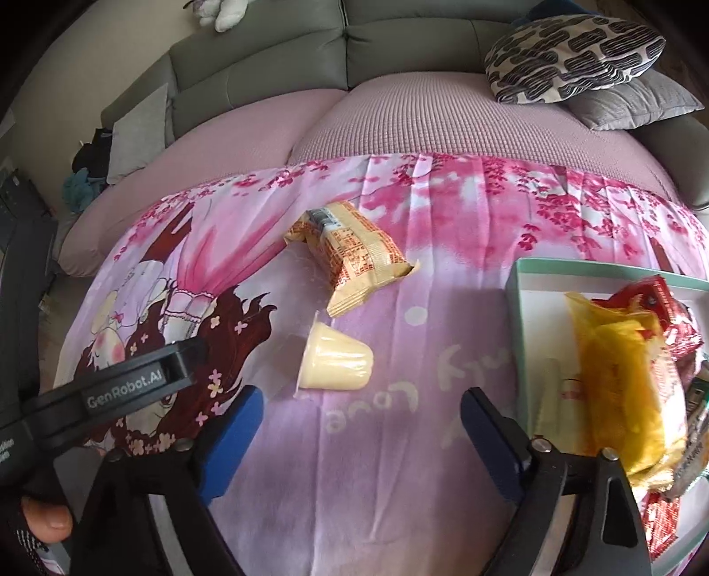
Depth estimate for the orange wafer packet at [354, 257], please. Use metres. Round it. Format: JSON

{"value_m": 0.16}

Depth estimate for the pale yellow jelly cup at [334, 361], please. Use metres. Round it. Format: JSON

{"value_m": 0.13}

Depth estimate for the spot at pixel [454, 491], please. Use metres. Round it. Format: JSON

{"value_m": 0.11}

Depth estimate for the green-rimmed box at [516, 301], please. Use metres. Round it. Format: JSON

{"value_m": 0.14}

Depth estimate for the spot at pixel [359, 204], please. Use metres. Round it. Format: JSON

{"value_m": 0.24}

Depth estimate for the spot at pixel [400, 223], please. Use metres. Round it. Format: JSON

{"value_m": 0.22}

